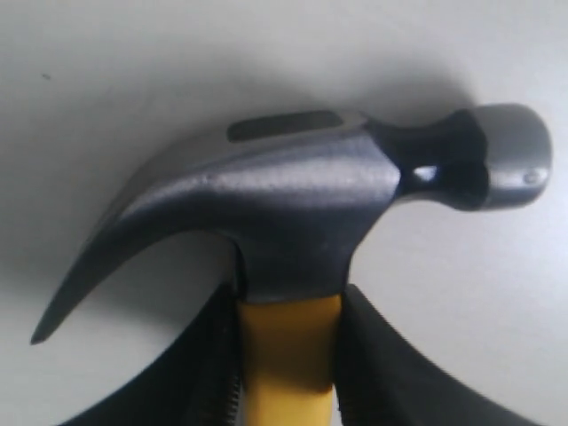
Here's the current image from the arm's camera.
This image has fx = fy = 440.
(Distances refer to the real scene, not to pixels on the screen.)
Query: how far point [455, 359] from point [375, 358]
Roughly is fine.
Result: 3 inches.
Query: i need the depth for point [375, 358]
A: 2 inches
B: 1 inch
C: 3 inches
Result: C: 3 inches
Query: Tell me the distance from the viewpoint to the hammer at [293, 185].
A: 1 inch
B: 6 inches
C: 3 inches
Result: C: 3 inches
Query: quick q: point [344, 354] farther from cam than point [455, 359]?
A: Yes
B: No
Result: B: No
